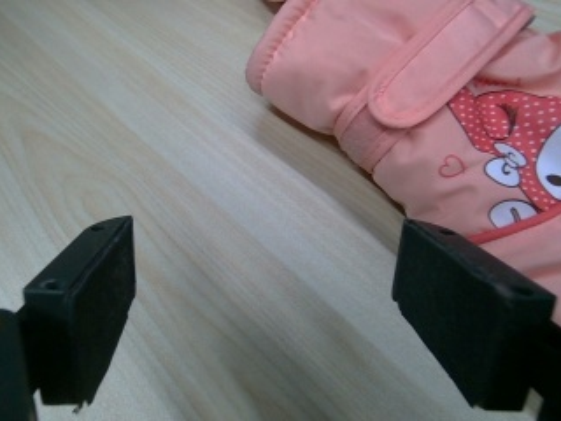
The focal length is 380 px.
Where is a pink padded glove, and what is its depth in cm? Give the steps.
Location: (453, 95)
Edges: (405, 209), (532, 32)
Size in pixels = sqrt((532 - 405)^2 + (209 - 32)^2) = 218 px
Real size ≈ 7.2 cm
Depth = focal length * real size / size in pixels = 380 * 7.2 / 218 = 12.6 cm
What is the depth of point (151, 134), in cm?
17.5
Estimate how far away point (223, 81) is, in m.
0.184
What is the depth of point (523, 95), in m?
0.119
